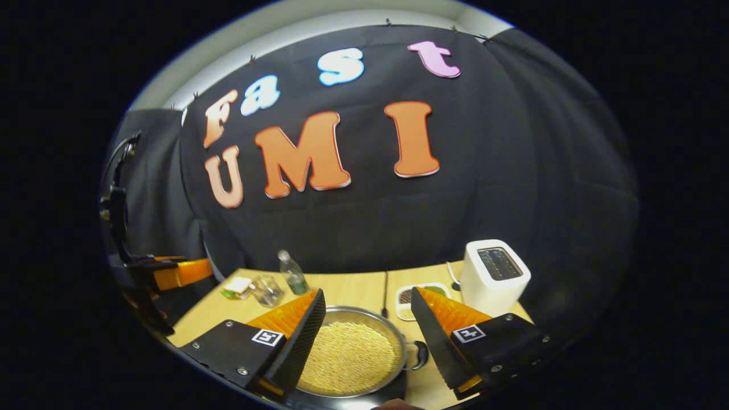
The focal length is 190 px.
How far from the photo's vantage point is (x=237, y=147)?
23.67 inches

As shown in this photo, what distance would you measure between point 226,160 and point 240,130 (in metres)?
0.18

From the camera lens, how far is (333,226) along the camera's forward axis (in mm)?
693

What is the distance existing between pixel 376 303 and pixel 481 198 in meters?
0.56

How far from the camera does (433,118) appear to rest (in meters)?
0.48

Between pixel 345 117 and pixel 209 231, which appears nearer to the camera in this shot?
pixel 345 117

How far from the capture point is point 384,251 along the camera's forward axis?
719 mm

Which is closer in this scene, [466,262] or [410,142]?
[466,262]

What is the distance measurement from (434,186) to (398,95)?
36.5cm

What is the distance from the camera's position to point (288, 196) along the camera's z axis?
663mm

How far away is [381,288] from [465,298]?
28.6 centimetres

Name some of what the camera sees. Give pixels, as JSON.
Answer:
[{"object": "steel pot", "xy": [353, 350]}, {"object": "induction cooktop", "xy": [347, 401]}, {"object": "cable", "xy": [385, 292]}]

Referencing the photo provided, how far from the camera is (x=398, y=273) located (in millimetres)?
647

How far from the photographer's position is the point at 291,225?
722 mm

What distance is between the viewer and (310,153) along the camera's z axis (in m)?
0.57

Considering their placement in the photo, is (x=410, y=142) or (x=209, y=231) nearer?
(x=410, y=142)

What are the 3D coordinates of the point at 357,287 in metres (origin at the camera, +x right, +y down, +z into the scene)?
(-0.026, 0.316, 0.591)

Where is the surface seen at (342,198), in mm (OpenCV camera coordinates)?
(-80, -43, 635)
